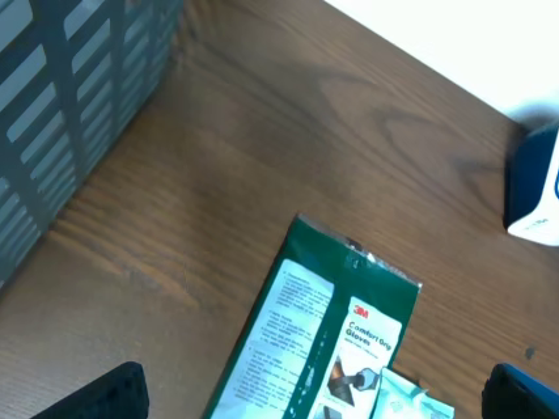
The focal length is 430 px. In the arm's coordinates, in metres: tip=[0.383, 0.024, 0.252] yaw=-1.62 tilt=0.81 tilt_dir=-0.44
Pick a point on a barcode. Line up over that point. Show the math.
Barcode: at (435, 417)
Spot straight below the gripper: (182, 363)
Gap right in the picture ≈ 0.219 m
Gap up in the picture ≈ -0.044 m
Picture right, in the arm's axes = (cos(yaw), sin(yaw)) = (cos(-1.62), sin(-1.62)) = (-0.049, -0.999)
Picture up, in the arm's axes = (-sin(yaw), cos(yaw)) = (0.999, -0.049)
Move = gap right × picture right + gap up × picture up = 0.219 × (-0.049, -0.999) + (-0.044) × (0.999, -0.049) = (-0.055, -0.217) m
Goal = tip + move = (0.383, 0.024) + (-0.055, -0.217) = (0.328, -0.193) m
Distance to move = √((-0.055)² + (-0.217)²) = 0.224 m
Lined up before the move (within 0.02 m)? 0.224 ≥ 0.02, so no
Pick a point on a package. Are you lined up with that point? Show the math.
Package: at (289, 407)
Spot straight below the gripper: (182, 363)
Gap right in the picture ≈ 0.084 m
Gap up in the picture ≈ -0.033 m
Picture right, in the arm's axes = (cos(yaw), sin(yaw)) = (cos(-1.62), sin(-1.62)) = (-0.049, -0.999)
Picture up, in the arm's axes = (-sin(yaw), cos(yaw)) = (0.999, -0.049)
Move = gap right × picture right + gap up × picture up = 0.084 × (-0.049, -0.999) + (-0.033) × (0.999, -0.049) = (-0.037, -0.082) m
Goal = tip + move = (0.383, 0.024) + (-0.037, -0.082) = (0.346, -0.058) m
Distance to move = √((-0.037)² + (-0.082)²) = 0.090 m
Lined up (within 0.02 m)? 0.090 ≥ 0.02, so no
